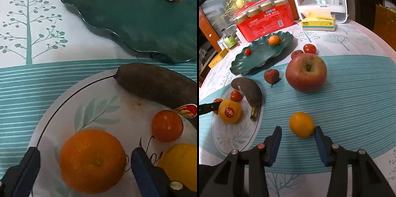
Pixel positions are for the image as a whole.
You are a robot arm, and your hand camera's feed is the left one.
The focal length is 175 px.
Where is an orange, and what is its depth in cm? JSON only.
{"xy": [92, 160], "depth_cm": 10.1}
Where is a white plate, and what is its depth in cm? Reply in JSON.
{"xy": [56, 113], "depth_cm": 14.4}
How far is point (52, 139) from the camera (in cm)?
13.7
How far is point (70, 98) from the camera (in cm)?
15.0
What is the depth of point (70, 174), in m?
0.10
